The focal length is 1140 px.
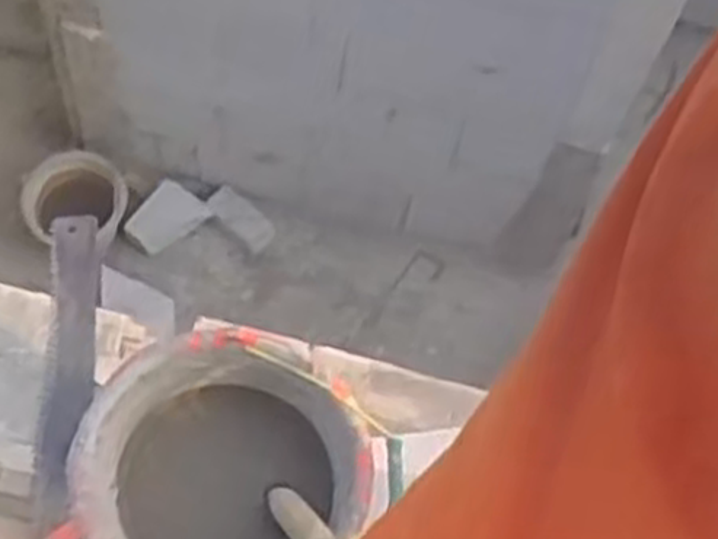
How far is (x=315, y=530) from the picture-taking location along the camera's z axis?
1.057 metres

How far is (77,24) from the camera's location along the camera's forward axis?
8.597 feet

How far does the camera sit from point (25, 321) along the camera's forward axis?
1.330 metres

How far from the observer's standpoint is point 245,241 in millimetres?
2911

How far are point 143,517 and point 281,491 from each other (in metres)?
0.181

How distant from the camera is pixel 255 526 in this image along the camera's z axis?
44.09 inches

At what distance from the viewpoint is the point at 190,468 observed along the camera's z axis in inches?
47.29

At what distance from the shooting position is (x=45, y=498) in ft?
4.063

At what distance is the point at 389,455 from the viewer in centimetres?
108.1

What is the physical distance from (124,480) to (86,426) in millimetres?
139

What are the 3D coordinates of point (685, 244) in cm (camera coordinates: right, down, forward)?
(6.4, -0.5, 23.6)

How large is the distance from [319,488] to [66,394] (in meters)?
0.325

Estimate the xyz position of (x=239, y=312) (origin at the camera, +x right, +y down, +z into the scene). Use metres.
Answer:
(-0.311, 0.111, 2.927)

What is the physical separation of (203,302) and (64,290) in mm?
1525

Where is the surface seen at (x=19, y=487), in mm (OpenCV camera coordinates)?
(-380, 244, 1229)

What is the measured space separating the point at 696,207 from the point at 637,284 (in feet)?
0.078

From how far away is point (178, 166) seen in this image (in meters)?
2.921
